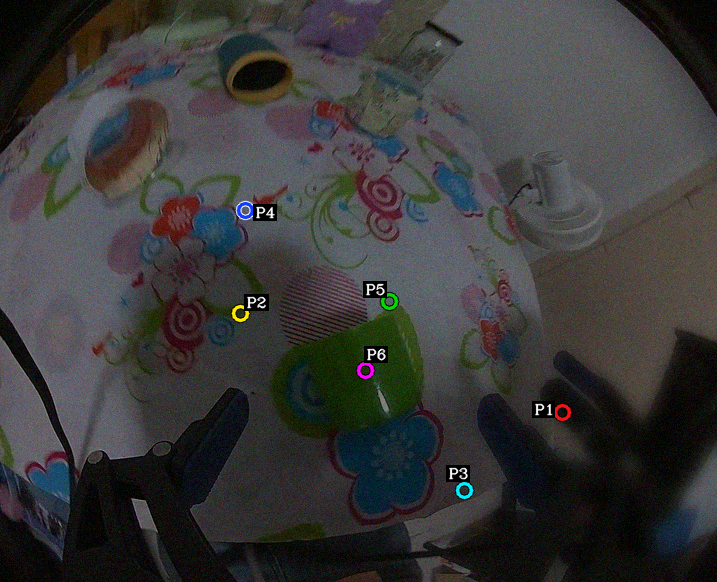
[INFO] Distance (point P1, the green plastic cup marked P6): 0.12 metres
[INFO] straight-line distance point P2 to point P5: 0.10 metres
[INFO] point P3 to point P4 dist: 0.26 metres
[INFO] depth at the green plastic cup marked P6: 0.13 metres
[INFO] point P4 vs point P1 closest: point P1
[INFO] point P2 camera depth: 0.15 metres
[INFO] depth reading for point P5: 0.19 metres
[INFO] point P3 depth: 0.17 metres
